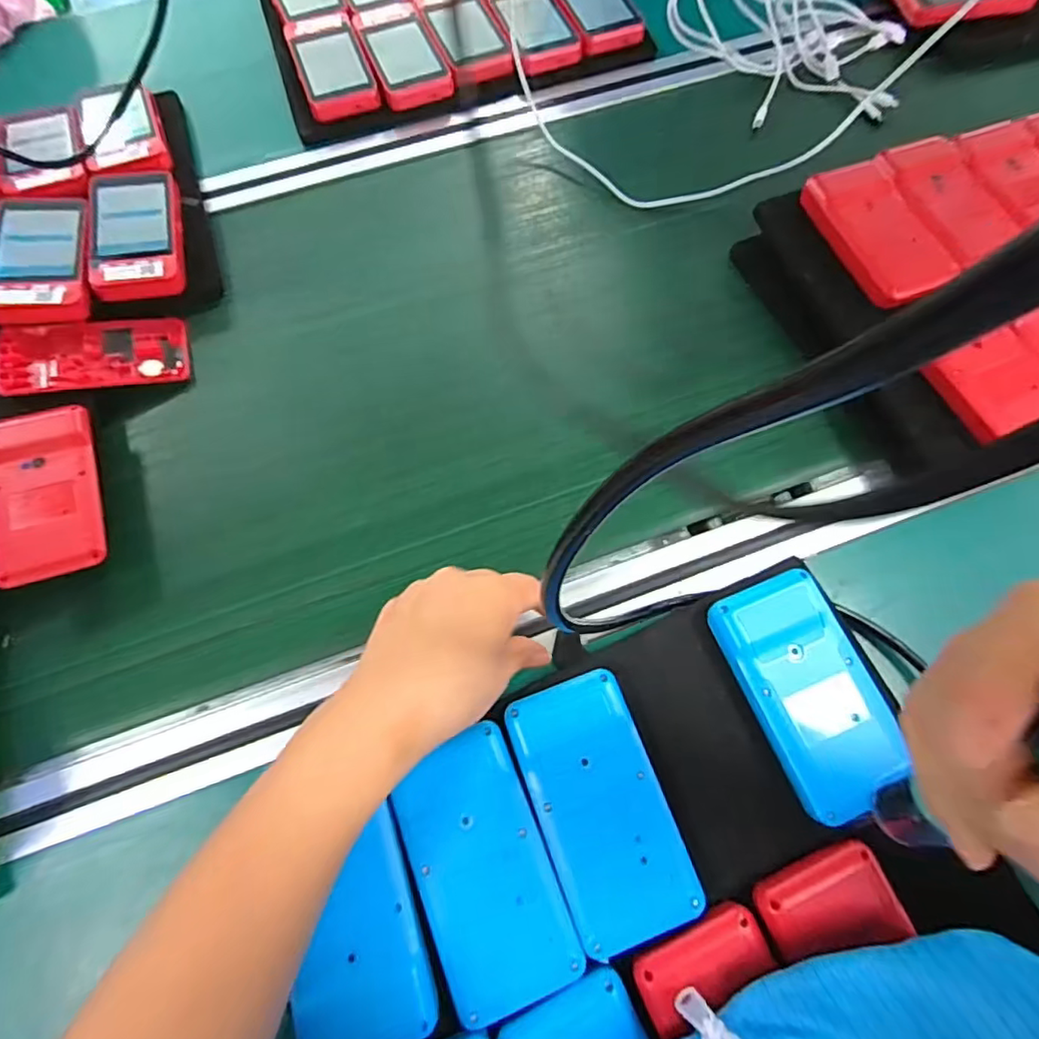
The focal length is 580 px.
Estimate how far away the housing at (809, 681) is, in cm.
31.3
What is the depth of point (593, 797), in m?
0.285
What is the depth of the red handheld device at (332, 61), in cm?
53.4
